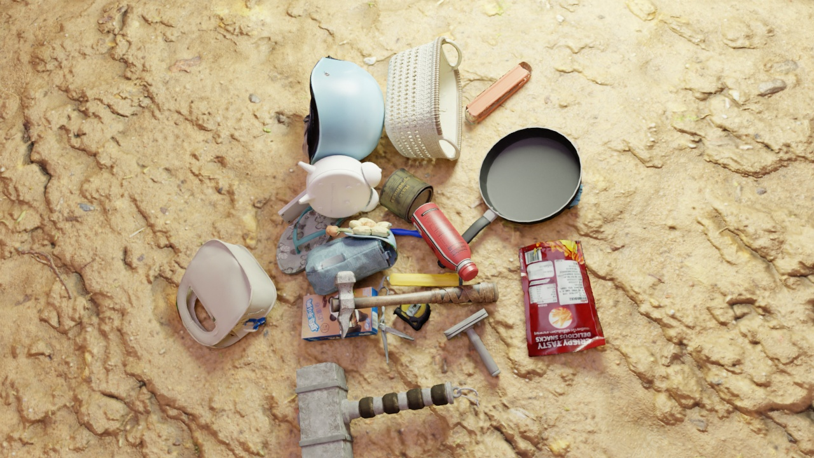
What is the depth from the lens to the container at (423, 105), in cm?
122.2
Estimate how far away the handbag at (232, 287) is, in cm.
118.5
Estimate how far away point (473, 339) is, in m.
1.054
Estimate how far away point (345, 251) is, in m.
1.086
